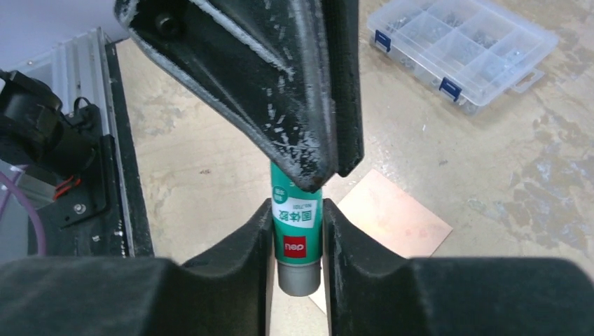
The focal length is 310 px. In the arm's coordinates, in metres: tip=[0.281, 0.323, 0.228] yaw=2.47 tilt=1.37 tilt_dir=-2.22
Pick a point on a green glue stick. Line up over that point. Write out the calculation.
Green glue stick: at (295, 203)
Where the gripper would land: (298, 225)
Error right in the image ≈ 0.005 m
Error up in the image ≈ -0.006 m, after correcting for the viewing angle (in raw pixels, the point is above the landing spot)
Image right, in the arm's axes = (cos(yaw), sin(yaw)) = (cos(2.47), sin(2.47)) = (-0.783, 0.622)
Image up, in the arm's axes = (-sin(yaw), cos(yaw)) = (-0.622, -0.783)
Move = error right × image right + error up × image up = 0.005 × (-0.783, 0.622) + (-0.006) × (-0.622, -0.783) = (0.000, 0.008) m
Goal = tip + move = (0.281, 0.323) + (0.000, 0.008) = (0.281, 0.331) m
Length of the move = √(0.000² + 0.008²) = 0.008 m
Already lined up (within 0.02 m)? 0.008 < 0.02, so yes
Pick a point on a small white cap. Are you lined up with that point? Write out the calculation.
Small white cap: at (298, 276)
Where the gripper would land: (298, 225)
Error right in the image ≈ 0.003 m
Error up in the image ≈ -0.027 m
Image right, in the arm's axes = (cos(yaw), sin(yaw)) = (cos(2.47), sin(2.47)) = (-0.783, 0.622)
Image up, in the arm's axes = (-sin(yaw), cos(yaw)) = (-0.622, -0.783)
Move = error right × image right + error up × image up = 0.003 × (-0.783, 0.622) + (-0.027) × (-0.622, -0.783) = (0.014, 0.023) m
Goal = tip + move = (0.281, 0.323) + (0.014, 0.023) = (0.295, 0.346) m
Length of the move = √(0.014² + 0.023²) = 0.027 m
Lined up (within 0.02 m)? 0.027 ≥ 0.02, so no
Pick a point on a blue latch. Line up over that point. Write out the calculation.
Blue latch: at (448, 87)
Where the gripper would land: (298, 225)
Error right in the image ≈ 0.162 m
Error up in the image ≈ 0.224 m
Image right, in the arm's axes = (cos(yaw), sin(yaw)) = (cos(2.47), sin(2.47)) = (-0.783, 0.622)
Image up, in the arm's axes = (-sin(yaw), cos(yaw)) = (-0.622, -0.783)
Move = error right × image right + error up × image up = 0.162 × (-0.783, 0.622) + 0.224 × (-0.622, -0.783) = (-0.266, -0.075) m
Goal = tip + move = (0.281, 0.323) + (-0.266, -0.075) = (0.015, 0.248) m
Length of the move = √((-0.266)² + (-0.075)²) = 0.276 m
Already lined up (within 0.02 m)? 0.276 ≥ 0.02, so no
